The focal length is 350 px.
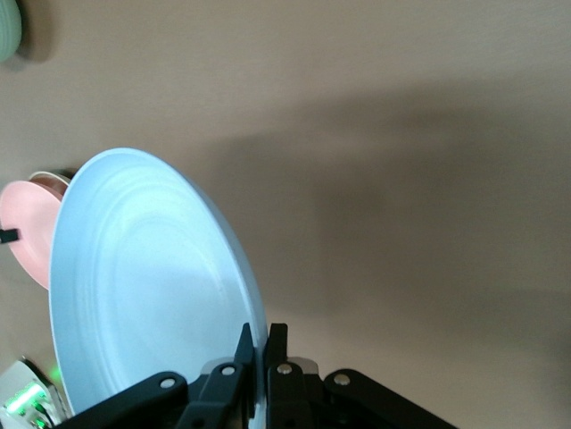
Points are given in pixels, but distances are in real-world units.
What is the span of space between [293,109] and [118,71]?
9.43 inches

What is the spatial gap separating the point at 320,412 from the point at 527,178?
0.804 feet

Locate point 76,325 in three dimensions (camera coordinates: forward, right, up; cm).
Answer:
(24.2, -14.9, -7.8)

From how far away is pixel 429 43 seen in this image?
25.7 centimetres

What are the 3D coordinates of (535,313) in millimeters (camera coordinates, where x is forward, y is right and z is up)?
(289, 210, -82)

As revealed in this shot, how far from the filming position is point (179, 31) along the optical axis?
35.4 centimetres

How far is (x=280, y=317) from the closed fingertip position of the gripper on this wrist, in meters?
0.270

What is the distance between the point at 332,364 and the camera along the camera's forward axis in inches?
16.30

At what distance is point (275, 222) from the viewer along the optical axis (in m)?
0.382

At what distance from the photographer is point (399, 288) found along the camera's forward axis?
13.37 inches

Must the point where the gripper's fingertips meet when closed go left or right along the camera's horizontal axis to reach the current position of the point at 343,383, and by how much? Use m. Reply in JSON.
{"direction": "right", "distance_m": 0.028}

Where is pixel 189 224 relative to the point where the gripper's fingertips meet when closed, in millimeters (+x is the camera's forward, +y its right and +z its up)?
(32, -45, 55)

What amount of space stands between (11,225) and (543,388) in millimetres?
745

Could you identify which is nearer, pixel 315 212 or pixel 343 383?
pixel 343 383

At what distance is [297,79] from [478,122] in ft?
0.512

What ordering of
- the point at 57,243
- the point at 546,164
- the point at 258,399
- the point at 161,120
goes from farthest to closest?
the point at 161,120, the point at 546,164, the point at 57,243, the point at 258,399

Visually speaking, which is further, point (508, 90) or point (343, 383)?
point (508, 90)

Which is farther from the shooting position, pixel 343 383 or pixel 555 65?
pixel 555 65

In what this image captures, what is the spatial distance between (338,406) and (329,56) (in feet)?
0.892

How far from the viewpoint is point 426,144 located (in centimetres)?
28.3

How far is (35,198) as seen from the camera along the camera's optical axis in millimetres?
518

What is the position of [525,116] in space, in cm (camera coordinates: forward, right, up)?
(24.5, 17.1, 7.1)

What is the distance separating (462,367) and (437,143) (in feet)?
0.731

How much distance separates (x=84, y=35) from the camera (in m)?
0.418

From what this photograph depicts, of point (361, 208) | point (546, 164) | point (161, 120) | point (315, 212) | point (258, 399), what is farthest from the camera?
point (161, 120)

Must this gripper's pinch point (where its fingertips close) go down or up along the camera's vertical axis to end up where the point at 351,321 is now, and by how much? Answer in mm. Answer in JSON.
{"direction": "down", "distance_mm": 56}

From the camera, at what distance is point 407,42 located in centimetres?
26.3
